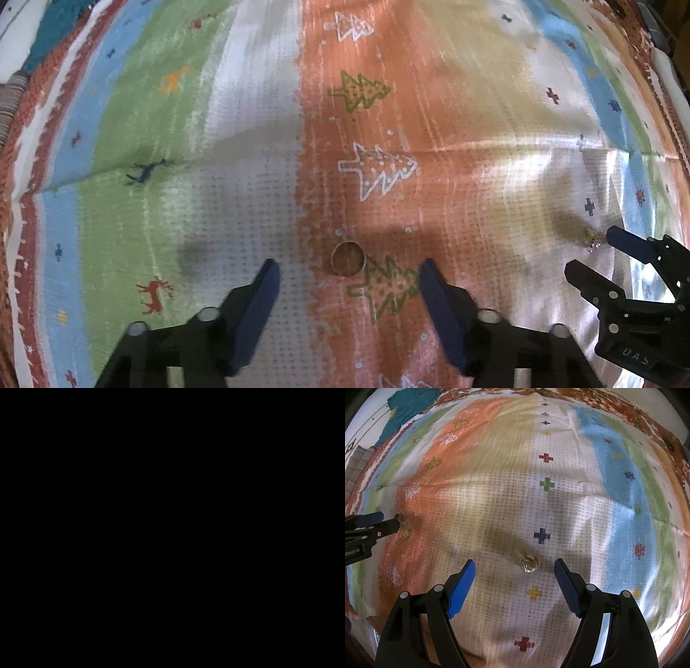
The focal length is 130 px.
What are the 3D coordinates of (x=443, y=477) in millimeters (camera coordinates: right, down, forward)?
(-104, -73, 155)

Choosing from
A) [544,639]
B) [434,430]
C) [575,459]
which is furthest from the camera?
[434,430]

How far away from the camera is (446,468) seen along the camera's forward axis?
164 mm

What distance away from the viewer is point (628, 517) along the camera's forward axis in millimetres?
127

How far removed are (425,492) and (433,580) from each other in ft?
0.373

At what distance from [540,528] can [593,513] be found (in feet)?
0.207

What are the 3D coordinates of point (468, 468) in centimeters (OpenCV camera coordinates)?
(-6.5, -8.2, 15.5)

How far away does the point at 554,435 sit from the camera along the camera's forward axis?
0.177 meters

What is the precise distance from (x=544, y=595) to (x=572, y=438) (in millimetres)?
237

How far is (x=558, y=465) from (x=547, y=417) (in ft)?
0.529

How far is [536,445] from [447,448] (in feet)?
0.515

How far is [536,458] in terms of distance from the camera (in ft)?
0.519

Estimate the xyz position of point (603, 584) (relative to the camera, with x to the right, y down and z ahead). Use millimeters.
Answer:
(92, 59, 110)

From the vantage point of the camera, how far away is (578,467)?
153 millimetres

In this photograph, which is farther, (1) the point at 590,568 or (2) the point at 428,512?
(2) the point at 428,512

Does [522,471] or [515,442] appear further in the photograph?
[515,442]

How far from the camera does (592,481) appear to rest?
142 mm

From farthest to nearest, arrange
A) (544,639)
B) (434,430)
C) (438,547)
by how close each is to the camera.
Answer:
1. (434,430)
2. (438,547)
3. (544,639)

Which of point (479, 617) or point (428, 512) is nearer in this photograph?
point (479, 617)

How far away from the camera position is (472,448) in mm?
174

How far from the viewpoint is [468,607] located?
11.0 centimetres

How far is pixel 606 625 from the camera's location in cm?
9.5

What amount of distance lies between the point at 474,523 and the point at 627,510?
0.630 feet
